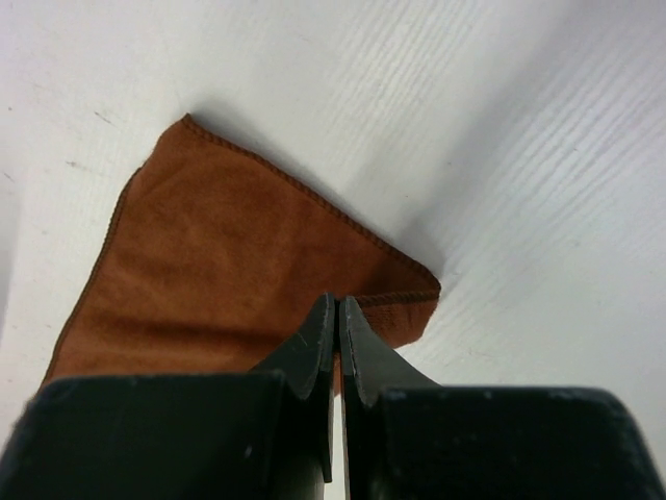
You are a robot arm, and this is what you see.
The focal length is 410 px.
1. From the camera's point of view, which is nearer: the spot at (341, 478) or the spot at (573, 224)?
the spot at (573, 224)
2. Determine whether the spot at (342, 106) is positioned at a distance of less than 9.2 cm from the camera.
no
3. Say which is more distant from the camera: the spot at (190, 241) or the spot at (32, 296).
the spot at (32, 296)
